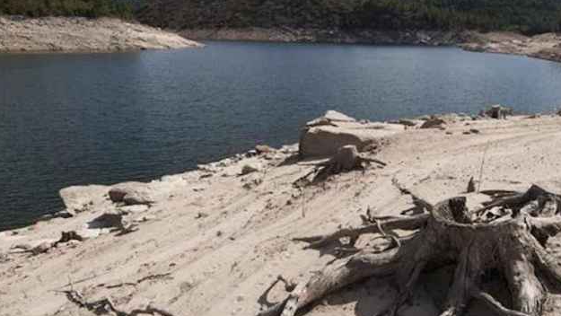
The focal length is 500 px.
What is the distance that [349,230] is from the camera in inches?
321

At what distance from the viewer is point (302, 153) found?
19.1 meters

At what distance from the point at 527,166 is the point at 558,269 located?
7382 millimetres

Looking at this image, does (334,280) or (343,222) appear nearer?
(334,280)

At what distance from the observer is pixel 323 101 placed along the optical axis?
40.5m

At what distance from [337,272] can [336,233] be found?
1669mm

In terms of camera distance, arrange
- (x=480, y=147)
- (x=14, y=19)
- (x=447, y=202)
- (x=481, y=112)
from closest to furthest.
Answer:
(x=447, y=202) → (x=480, y=147) → (x=481, y=112) → (x=14, y=19)

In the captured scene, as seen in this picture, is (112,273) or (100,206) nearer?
(112,273)

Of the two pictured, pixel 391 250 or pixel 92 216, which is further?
pixel 92 216

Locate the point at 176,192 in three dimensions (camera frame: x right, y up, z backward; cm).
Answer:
(-353, -123, -1772)

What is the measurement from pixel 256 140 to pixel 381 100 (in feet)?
57.8

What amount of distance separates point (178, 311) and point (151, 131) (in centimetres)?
2321

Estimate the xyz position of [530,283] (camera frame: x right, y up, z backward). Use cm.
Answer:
(292, -145, -540)

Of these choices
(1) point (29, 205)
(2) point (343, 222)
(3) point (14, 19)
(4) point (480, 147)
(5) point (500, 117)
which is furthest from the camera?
(3) point (14, 19)

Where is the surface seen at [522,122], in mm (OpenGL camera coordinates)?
(10177, 1512, -19950)

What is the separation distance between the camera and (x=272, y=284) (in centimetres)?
769

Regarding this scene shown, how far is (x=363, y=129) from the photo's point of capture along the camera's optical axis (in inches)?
750

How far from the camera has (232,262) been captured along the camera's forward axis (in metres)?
9.10

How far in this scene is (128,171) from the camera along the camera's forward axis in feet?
75.2

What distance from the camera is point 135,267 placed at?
34.2 feet

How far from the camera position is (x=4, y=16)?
85.7 m

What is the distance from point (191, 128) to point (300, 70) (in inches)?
1468

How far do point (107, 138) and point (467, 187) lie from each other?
22155mm
